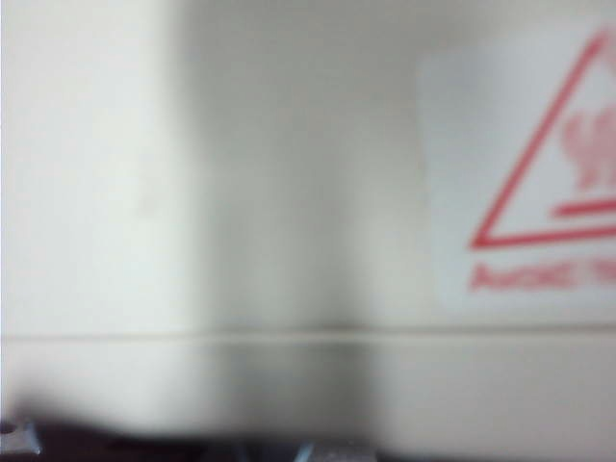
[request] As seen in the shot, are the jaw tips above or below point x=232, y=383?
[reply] Above.
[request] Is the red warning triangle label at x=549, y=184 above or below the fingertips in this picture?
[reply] Above.
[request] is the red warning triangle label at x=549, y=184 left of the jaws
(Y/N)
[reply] N.
